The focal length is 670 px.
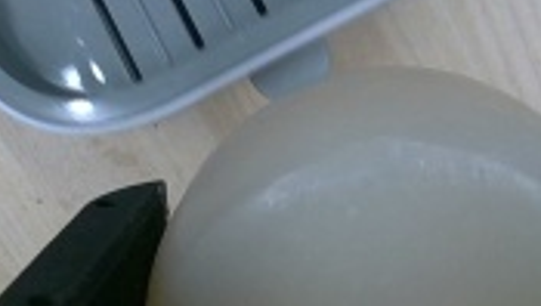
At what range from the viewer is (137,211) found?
0.295 ft

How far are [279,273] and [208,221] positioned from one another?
0.01 meters

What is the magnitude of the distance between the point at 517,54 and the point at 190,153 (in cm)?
10.6

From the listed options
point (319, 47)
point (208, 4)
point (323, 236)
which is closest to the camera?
point (323, 236)

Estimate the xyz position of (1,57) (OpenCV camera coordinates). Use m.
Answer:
(-0.058, -0.021, 0.153)

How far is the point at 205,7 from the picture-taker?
0.514 feet

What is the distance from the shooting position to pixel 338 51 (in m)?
0.20

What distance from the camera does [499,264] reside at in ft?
0.23

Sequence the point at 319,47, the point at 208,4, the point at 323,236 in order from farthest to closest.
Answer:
the point at 319,47 > the point at 208,4 > the point at 323,236

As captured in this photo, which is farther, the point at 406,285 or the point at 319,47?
the point at 319,47

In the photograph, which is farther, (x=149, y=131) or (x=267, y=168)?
(x=149, y=131)

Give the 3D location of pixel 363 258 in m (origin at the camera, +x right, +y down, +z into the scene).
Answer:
(0.010, 0.011, 0.072)

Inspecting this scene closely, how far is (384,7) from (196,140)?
2.74 inches

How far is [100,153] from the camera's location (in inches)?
8.22

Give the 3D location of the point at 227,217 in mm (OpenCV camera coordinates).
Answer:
(-5, 7, 75)

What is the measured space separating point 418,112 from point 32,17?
11.2 cm

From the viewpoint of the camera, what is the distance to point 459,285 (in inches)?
2.82

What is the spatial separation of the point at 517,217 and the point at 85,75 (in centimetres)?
11.5

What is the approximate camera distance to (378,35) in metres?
0.20

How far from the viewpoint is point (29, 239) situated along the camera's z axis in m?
0.21

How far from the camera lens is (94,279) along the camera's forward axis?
0.07m

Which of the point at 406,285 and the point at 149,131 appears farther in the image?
the point at 149,131

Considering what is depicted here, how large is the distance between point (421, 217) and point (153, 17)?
0.338ft
